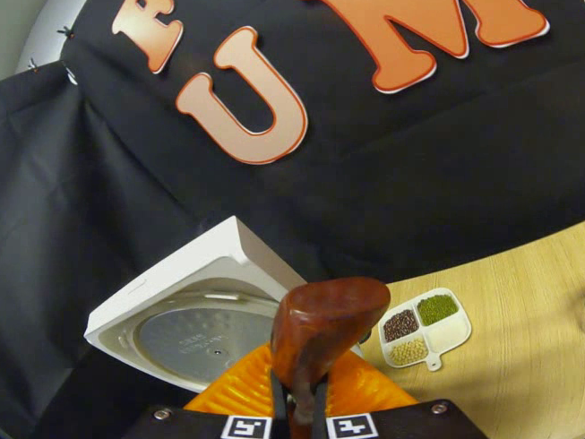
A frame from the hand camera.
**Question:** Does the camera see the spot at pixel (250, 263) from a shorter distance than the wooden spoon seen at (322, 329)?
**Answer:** no

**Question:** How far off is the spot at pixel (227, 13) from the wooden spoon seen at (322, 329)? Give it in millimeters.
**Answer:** 633 millimeters

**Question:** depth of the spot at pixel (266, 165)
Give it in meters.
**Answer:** 0.655 meters

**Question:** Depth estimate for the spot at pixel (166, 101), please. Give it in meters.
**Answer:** 0.662 meters

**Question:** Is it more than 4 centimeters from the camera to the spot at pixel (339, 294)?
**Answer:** yes

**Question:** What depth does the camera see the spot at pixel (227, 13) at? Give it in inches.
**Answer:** 16.9 inches

